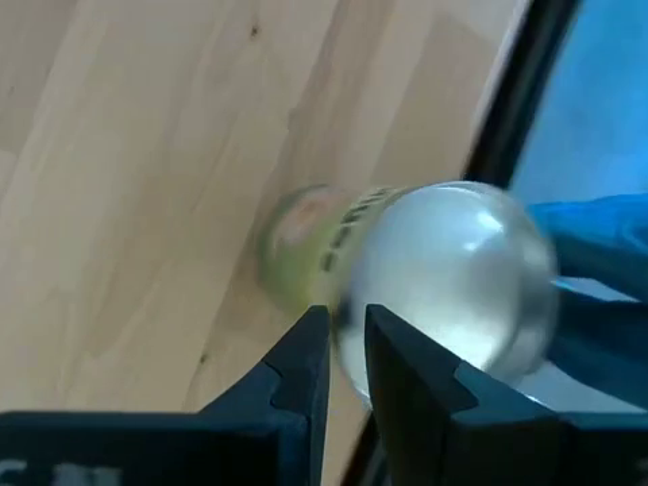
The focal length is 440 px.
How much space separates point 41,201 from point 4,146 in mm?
24

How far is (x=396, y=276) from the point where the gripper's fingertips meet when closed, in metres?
0.019

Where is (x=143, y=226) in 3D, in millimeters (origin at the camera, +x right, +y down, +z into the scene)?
(-76, -7, 179)

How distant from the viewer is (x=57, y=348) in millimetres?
173

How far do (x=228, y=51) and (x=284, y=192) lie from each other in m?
0.064

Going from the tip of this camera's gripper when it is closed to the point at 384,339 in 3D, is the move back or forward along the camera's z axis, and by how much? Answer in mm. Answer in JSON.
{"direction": "back", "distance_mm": 25}

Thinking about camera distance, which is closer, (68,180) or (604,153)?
(68,180)

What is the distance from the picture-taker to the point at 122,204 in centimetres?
17.5

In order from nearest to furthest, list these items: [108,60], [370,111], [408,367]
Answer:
1. [408,367]
2. [108,60]
3. [370,111]

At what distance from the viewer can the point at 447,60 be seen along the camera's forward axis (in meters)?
0.220

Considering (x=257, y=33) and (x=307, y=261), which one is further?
(x=257, y=33)

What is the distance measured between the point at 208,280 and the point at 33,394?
3.35 inches

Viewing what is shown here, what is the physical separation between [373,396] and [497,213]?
6.4cm

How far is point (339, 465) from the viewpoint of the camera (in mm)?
228

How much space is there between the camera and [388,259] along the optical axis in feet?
0.368

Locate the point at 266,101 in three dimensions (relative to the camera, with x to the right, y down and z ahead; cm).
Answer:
(-2.5, -6.2, 19.1)

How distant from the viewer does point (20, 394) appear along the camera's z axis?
170 mm

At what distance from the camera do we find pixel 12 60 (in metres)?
0.156

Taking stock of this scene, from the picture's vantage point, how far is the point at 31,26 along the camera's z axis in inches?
6.15

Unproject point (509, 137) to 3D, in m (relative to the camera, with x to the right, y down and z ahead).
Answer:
(0.097, -0.056, 0.234)

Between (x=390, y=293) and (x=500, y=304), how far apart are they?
35mm

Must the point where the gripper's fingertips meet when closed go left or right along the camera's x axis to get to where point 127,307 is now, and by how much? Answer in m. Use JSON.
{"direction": "left", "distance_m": 0.088}

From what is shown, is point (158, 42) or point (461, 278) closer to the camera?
point (461, 278)

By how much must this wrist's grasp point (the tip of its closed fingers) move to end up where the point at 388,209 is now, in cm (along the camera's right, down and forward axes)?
(1.2, -2.9, 0.3)

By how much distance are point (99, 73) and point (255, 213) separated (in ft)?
0.274

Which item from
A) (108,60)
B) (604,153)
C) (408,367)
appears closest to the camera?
(408,367)

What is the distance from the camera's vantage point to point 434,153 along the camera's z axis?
0.224 m
